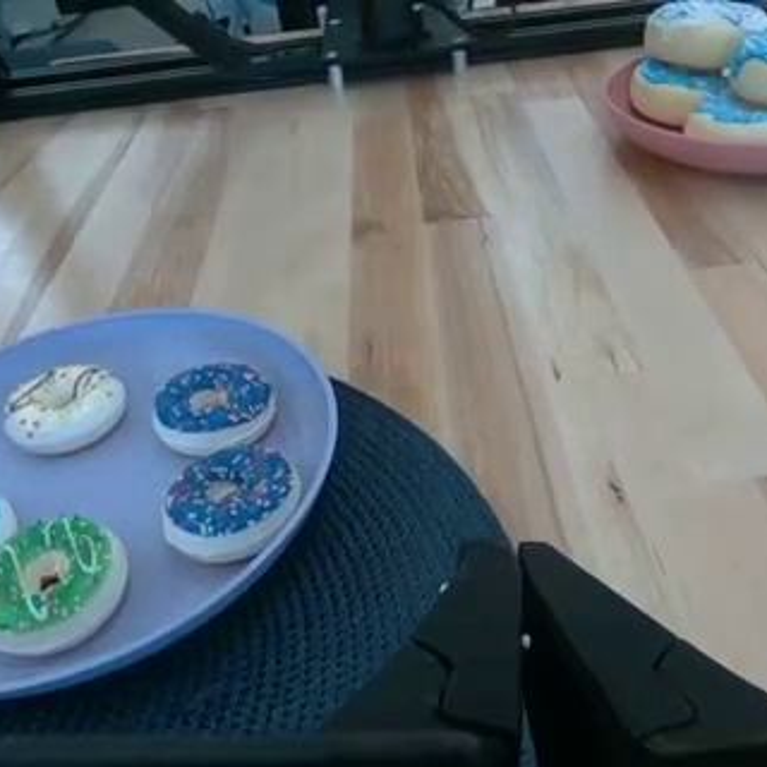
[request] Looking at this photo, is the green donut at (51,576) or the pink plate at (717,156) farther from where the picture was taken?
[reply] pink plate
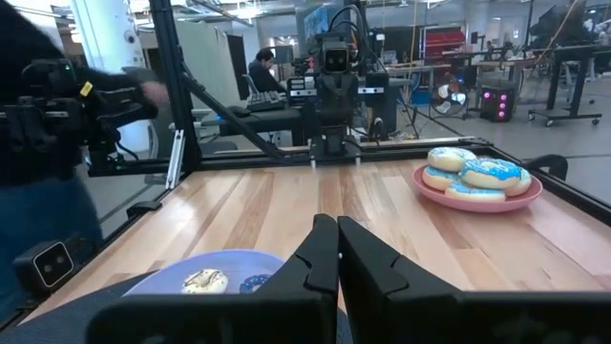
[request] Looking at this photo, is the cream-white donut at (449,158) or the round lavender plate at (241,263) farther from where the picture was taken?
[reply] cream-white donut
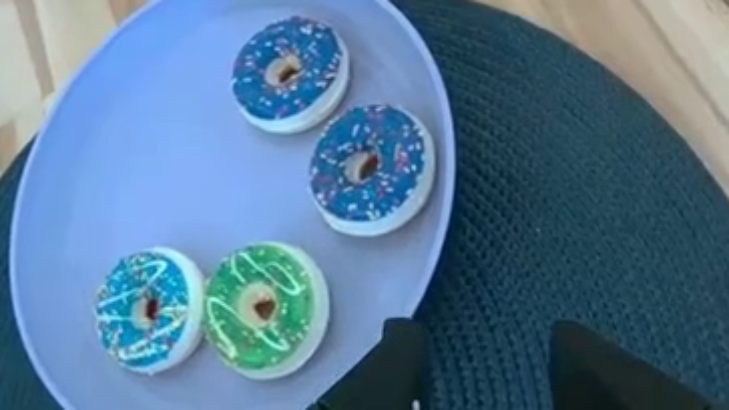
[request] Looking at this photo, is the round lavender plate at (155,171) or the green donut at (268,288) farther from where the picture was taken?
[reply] round lavender plate
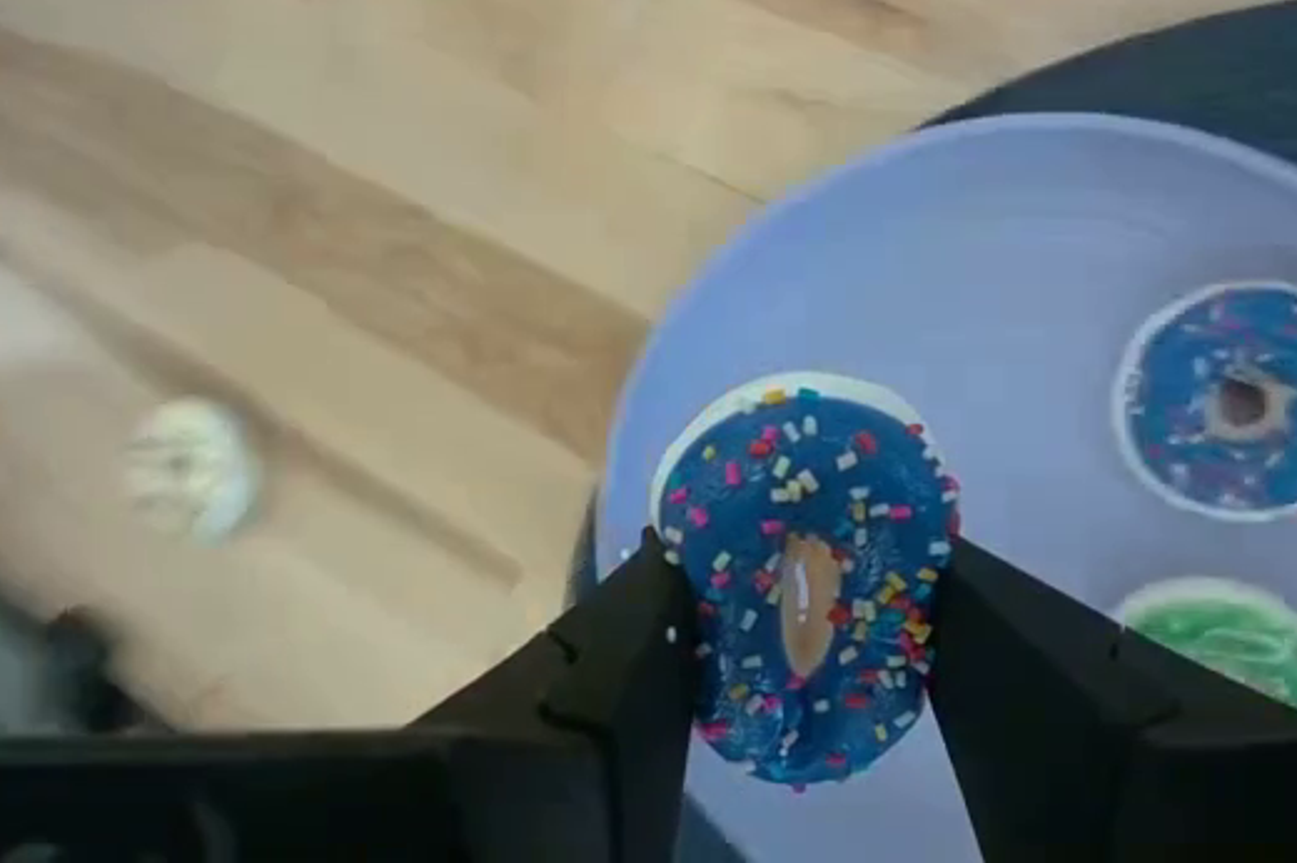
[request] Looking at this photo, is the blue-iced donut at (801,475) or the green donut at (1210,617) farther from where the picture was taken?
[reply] green donut
